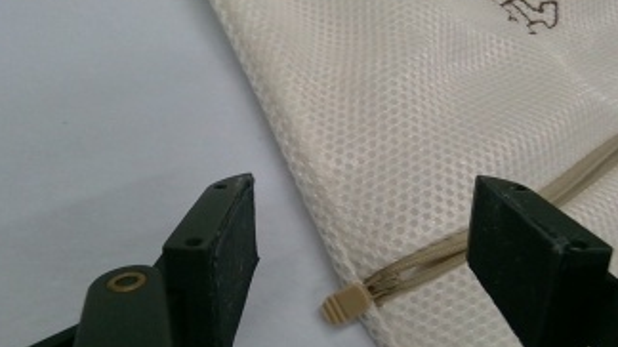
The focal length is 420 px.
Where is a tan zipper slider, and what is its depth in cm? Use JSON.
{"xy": [348, 302], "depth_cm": 15.6}
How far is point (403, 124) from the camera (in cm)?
19.9
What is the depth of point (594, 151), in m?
0.242
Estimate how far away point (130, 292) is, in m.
0.068
